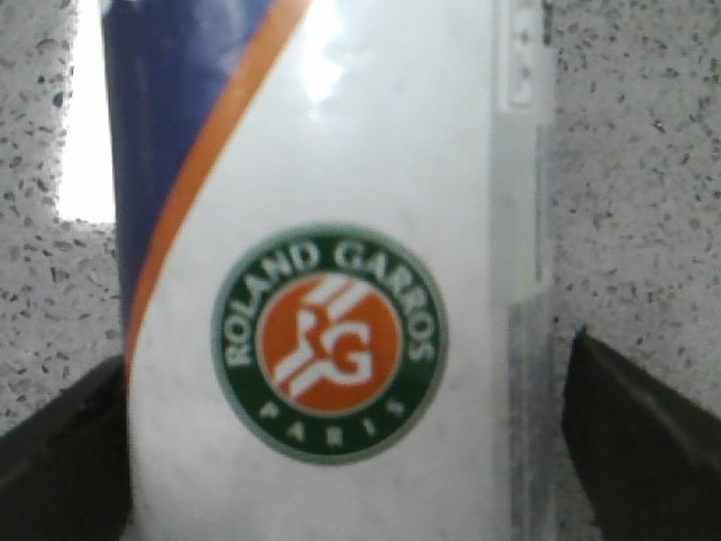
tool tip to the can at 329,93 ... 6 cm.
